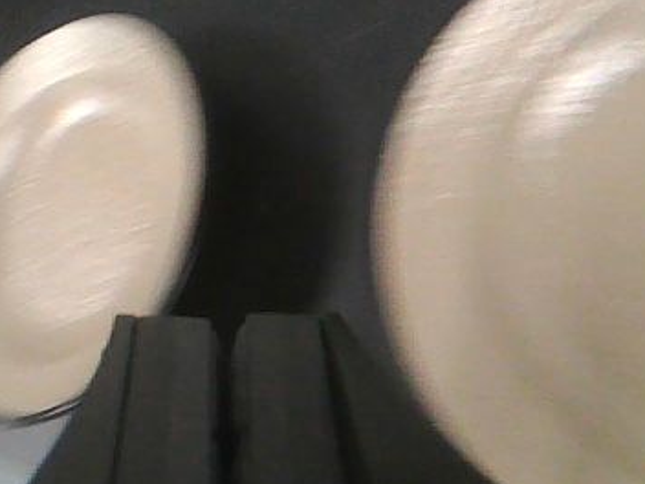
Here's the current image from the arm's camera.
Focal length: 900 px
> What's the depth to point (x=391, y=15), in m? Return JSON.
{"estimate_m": 0.423}
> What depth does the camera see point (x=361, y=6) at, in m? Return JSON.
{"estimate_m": 0.435}
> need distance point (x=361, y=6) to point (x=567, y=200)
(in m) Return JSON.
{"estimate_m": 0.165}
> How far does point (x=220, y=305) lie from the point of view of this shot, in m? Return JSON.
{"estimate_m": 0.432}
